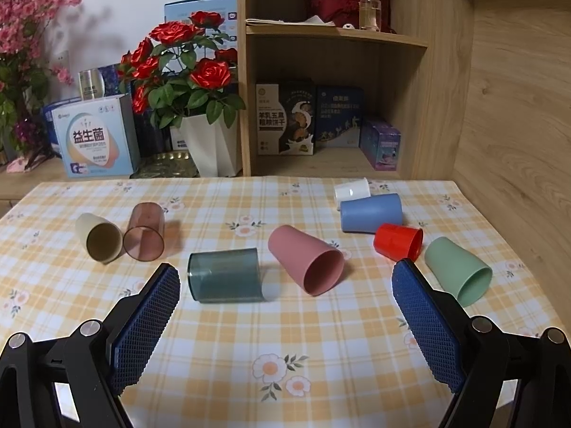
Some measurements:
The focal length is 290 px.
> Want the red cup at (395,242) farther from the image centre? Push it from which side, right or left?
left
> Using pixel coordinates with the origin at the top-left corner, does the beige cup at (97,233) have a smaller x value than the grey-green cup at (226,276)?
yes
> In the camera image, is it false that the red cup at (395,242) isn't on the beige cup at (97,233)'s right?
yes
> In a Ken Burns effect going from the grey-green cup at (226,276) to the green cup at (458,269), does the view drift right or left?
right
